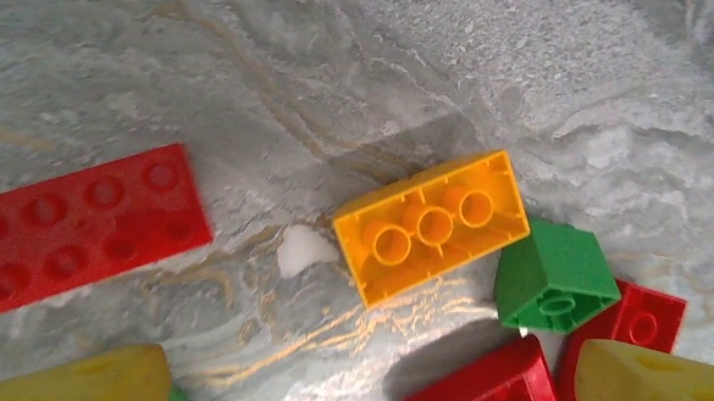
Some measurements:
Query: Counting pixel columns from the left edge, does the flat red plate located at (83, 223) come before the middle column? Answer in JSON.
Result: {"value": "yes"}
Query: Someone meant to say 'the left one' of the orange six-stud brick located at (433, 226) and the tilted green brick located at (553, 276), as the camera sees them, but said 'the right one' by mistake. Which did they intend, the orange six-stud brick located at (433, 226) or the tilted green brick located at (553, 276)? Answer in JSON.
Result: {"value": "the orange six-stud brick"}
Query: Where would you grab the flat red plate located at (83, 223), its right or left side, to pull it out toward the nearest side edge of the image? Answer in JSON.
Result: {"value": "left"}
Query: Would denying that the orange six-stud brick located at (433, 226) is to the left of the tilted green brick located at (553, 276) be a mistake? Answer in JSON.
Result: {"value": "yes"}
